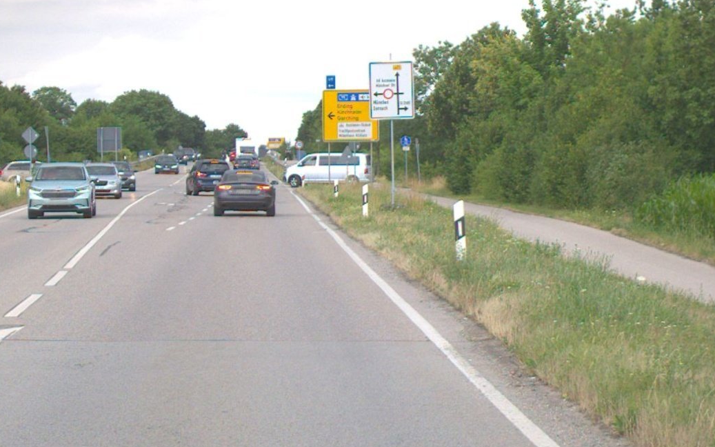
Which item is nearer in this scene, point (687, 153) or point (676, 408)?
point (676, 408)

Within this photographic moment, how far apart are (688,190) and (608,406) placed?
42.1 m

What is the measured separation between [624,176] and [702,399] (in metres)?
53.1

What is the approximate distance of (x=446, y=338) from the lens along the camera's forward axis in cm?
2070

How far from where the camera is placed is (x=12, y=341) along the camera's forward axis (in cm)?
1973

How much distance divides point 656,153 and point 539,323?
147ft

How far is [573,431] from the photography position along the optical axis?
13.7 metres

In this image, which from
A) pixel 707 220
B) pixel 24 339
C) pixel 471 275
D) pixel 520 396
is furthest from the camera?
pixel 707 220

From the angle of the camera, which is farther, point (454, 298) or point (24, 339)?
point (454, 298)

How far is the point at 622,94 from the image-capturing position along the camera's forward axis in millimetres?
74925

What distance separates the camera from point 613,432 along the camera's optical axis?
534 inches

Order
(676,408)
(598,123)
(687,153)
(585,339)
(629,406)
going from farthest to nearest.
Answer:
(598,123)
(687,153)
(585,339)
(629,406)
(676,408)

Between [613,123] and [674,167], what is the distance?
13.3m

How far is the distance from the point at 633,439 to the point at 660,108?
59.0 metres

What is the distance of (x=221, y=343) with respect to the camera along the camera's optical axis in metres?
19.8

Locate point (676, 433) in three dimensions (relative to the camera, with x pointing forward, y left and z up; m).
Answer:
(12.09, -1.62, -1.06)

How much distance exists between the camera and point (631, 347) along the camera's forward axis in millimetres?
16412

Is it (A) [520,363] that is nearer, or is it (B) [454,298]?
(A) [520,363]

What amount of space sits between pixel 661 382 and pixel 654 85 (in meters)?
55.0

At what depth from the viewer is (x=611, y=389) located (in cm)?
1393

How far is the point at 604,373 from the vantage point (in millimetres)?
15039

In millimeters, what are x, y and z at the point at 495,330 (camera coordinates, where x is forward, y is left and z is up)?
(21492, -1246, -963)

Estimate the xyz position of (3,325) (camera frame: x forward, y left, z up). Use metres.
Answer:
(21.80, 3.28, -0.94)
